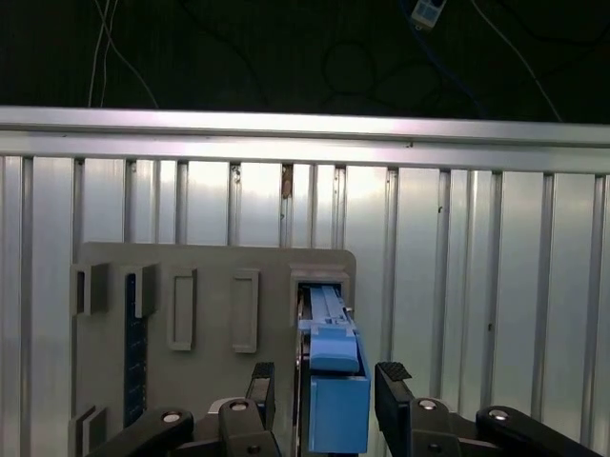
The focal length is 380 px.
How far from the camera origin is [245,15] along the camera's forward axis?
109.7cm

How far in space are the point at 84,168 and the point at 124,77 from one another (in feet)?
3.233

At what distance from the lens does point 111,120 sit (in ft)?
0.936

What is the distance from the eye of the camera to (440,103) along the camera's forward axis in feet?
3.620

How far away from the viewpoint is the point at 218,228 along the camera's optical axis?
0.944 ft

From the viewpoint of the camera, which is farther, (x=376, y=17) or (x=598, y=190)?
(x=376, y=17)

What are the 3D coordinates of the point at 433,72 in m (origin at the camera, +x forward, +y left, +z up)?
(1.099, -0.382, 0.468)

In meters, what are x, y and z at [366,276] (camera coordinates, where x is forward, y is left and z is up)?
(0.289, -0.049, -0.033)

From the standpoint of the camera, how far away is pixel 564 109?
1.106m

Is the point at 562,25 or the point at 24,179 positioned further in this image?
the point at 562,25

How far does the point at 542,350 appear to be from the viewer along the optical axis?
29.0 cm

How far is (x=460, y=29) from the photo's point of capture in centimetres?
109.4

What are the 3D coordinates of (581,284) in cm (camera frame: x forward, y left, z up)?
(28.8, -21.5, -4.0)

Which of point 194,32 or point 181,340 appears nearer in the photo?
point 181,340

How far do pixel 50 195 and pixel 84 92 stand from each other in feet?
3.347

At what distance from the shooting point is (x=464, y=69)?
43.25 inches

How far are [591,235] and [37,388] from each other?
444mm

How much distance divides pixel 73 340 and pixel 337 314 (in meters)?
0.227

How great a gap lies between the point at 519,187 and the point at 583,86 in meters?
1.127

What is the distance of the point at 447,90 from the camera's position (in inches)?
43.37
